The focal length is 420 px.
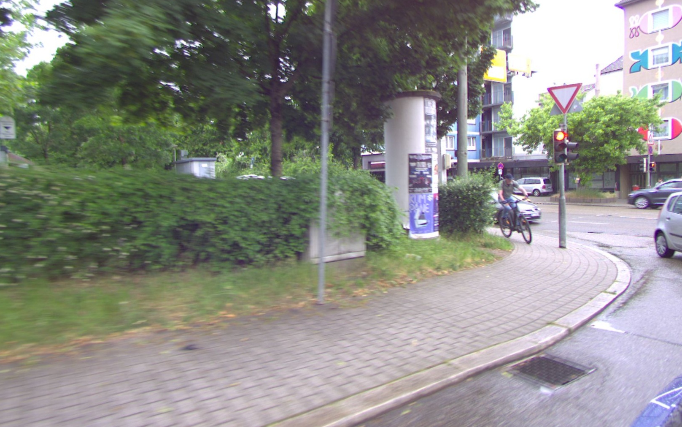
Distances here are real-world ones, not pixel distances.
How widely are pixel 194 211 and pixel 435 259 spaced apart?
4106 millimetres

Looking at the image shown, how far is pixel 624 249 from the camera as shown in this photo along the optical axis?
36.9 ft

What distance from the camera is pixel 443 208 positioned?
11248 millimetres

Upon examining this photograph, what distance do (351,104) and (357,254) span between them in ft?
16.6

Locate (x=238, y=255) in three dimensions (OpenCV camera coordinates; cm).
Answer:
(-153, 60, 620)

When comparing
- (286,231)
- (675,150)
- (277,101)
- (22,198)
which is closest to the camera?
(22,198)

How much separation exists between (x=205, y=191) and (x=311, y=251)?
1821mm

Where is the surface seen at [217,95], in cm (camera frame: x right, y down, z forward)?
(-160, -147, 530)

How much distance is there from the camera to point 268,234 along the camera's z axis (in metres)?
6.37

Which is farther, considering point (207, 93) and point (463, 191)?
point (463, 191)

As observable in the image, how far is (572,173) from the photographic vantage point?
1529 inches

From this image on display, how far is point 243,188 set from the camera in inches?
237

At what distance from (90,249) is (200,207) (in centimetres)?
140

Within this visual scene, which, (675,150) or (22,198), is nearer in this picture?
(22,198)

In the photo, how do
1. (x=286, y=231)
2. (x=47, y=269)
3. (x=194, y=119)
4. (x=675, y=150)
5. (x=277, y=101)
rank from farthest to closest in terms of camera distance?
1. (x=675, y=150)
2. (x=194, y=119)
3. (x=277, y=101)
4. (x=286, y=231)
5. (x=47, y=269)

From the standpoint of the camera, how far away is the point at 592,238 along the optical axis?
13162mm

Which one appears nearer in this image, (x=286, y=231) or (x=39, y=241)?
(x=39, y=241)

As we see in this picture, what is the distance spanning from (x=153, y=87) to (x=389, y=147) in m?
5.00

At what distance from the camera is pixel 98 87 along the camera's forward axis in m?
6.56

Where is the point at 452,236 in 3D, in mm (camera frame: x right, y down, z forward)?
(2864, 557, 10914)

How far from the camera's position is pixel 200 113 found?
965 cm

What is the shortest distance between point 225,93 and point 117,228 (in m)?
2.15

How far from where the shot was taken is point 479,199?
418 inches
